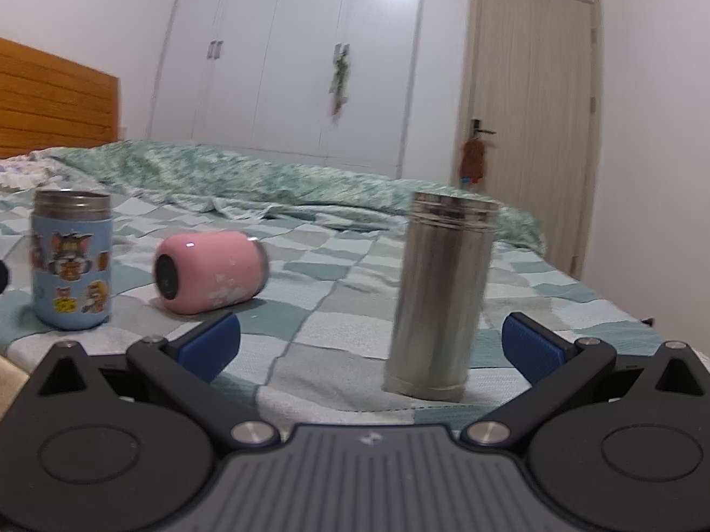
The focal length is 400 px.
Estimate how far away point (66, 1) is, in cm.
136.4
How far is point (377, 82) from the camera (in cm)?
230.8
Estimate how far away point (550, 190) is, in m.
2.288
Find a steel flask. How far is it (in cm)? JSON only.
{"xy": [439, 298], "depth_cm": 25.8}
